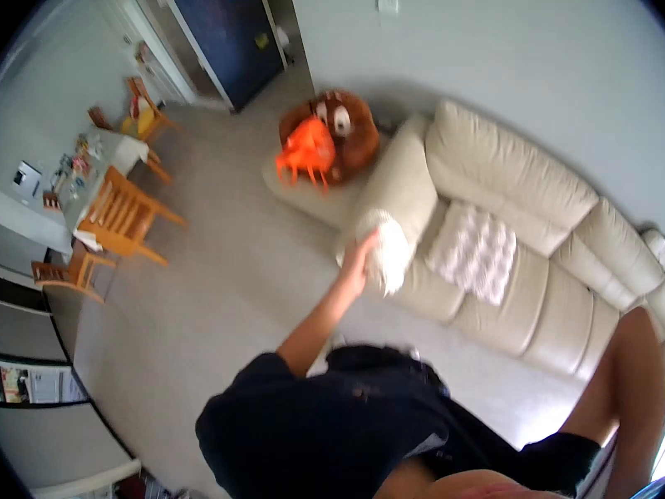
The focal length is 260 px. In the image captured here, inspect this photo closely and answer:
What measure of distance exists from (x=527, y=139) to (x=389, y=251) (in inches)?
40.29

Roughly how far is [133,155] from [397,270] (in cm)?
230.5

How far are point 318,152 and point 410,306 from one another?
916 mm

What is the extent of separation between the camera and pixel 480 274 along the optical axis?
1.062 m

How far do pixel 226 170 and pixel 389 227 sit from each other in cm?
178.1

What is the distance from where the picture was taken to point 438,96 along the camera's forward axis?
38.12 inches

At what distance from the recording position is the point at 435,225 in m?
1.211

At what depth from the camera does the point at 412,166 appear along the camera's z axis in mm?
1207

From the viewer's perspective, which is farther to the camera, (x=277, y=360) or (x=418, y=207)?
(x=418, y=207)

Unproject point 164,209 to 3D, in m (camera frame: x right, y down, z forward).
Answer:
(-1.368, -0.337, 1.740)

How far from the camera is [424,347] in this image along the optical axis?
4.233 feet

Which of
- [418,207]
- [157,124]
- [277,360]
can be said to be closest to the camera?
[277,360]

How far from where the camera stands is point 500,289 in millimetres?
1042

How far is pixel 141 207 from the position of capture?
1.476 meters

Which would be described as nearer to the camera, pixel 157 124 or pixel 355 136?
pixel 355 136

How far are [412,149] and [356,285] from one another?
97.6 cm

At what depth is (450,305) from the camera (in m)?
1.140

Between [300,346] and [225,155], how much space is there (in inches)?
75.76

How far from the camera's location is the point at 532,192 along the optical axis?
982 mm

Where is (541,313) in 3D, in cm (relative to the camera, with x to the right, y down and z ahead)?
(118.1, 35.5, 105.2)

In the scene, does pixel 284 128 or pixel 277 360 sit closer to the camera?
pixel 277 360

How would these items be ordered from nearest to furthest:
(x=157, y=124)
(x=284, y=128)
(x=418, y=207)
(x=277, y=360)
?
(x=277, y=360), (x=418, y=207), (x=284, y=128), (x=157, y=124)

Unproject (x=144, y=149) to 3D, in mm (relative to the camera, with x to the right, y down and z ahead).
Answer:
(-1679, -899, 1693)
